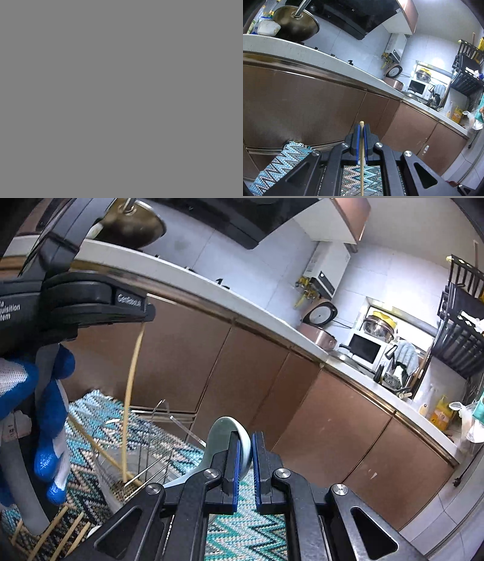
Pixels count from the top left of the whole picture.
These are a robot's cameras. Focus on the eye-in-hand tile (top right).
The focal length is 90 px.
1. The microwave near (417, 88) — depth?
128.6 cm
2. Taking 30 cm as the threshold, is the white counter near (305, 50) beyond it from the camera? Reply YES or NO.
NO
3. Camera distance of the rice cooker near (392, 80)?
130.8 cm
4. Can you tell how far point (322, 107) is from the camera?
31.9 cm
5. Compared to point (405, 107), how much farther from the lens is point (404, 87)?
55.5 cm
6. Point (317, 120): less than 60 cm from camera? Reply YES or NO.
YES
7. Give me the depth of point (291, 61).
18.3 cm
